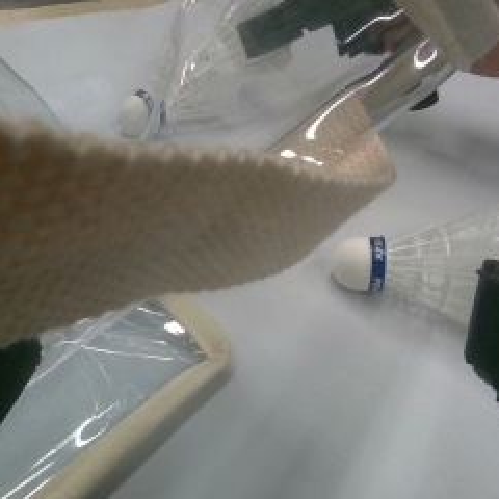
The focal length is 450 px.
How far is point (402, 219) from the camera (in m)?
0.277
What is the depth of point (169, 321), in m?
0.184
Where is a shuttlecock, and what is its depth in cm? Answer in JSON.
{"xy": [421, 267], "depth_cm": 19.5}
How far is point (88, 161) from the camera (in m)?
0.030
